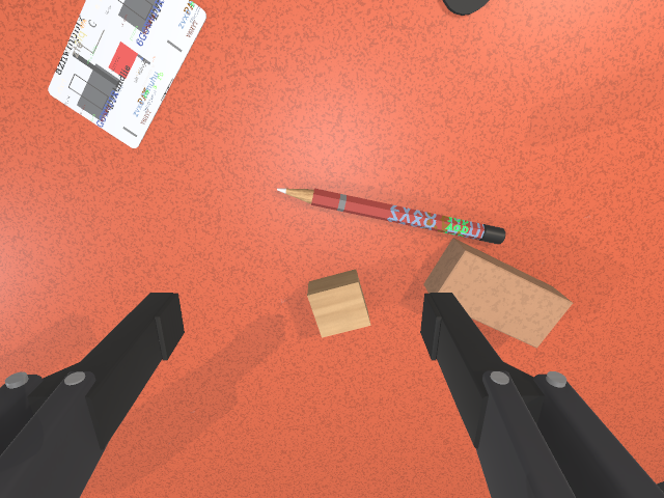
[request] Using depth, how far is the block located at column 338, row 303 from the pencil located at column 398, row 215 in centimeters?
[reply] 6.6cm
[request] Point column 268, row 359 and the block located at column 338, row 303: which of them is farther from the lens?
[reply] point column 268, row 359
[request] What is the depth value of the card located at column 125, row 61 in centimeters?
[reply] 20.7cm
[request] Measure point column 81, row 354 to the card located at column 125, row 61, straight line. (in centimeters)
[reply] 20.1cm
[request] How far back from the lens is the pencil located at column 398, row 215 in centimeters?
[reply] 23.0cm
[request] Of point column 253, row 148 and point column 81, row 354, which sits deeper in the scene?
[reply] point column 81, row 354
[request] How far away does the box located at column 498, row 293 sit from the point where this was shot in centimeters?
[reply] 23.3cm
